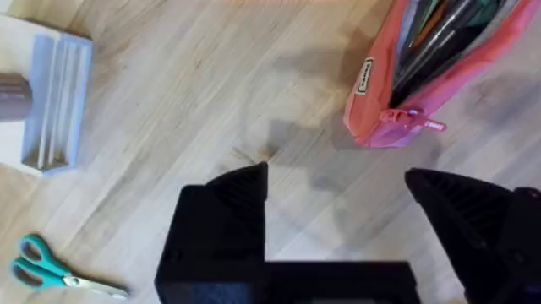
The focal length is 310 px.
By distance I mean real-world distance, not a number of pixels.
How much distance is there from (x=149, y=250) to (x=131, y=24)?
1.012ft

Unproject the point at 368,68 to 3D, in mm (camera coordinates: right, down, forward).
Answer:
(100, -86, 306)

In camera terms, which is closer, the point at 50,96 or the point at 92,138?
the point at 50,96

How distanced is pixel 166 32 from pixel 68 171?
0.249 m

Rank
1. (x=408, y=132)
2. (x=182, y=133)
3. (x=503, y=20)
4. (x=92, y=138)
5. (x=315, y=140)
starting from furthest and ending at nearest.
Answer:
(x=92, y=138), (x=182, y=133), (x=315, y=140), (x=408, y=132), (x=503, y=20)

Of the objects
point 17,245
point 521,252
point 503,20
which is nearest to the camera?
point 521,252

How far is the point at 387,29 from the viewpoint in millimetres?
272

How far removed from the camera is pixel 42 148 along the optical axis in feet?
1.326

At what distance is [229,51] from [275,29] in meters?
0.061

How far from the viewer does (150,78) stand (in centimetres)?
40.1

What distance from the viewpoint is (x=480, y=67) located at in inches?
9.89

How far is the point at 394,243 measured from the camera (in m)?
0.372

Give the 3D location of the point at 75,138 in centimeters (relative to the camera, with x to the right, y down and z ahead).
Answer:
(-27.0, -2.4, 43.2)

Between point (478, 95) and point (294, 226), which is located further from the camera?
point (294, 226)

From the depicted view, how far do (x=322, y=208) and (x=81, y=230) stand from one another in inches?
14.11

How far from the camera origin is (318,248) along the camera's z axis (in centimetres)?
39.2

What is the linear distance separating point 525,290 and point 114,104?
0.446m

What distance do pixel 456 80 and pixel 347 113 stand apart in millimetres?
111

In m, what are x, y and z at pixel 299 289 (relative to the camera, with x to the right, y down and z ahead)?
(0.010, 0.044, 0.102)

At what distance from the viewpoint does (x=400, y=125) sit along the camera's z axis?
0.887ft

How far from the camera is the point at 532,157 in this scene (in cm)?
33.0

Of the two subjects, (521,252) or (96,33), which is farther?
(96,33)

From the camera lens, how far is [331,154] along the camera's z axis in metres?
0.370
